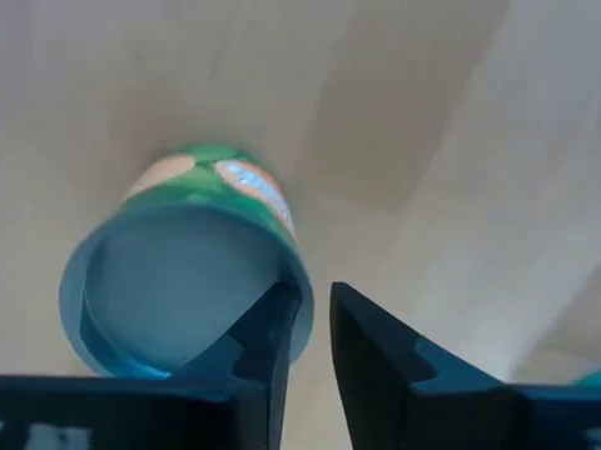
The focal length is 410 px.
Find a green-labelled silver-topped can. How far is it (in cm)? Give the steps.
Pixel: (173, 268)
Edges: (63, 278), (296, 245)
Apparent size = √((296 - 63)² + (278 - 245)²) = 235 px
Physical size ≈ 6.3 cm
Depth = focal length × physical size / apparent size = 410 × 6.3 / 235 = 11.0 cm
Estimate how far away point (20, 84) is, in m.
0.129
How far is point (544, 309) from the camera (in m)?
0.180
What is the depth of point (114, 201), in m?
0.148
